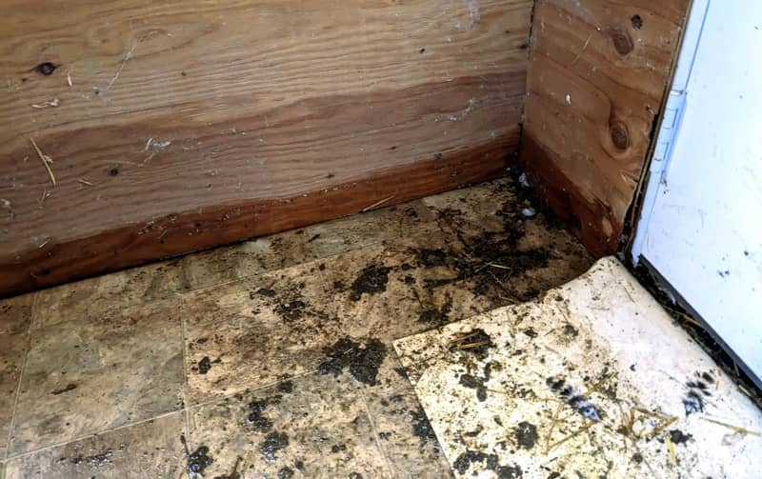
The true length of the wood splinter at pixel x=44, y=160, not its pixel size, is 8 centimetres.
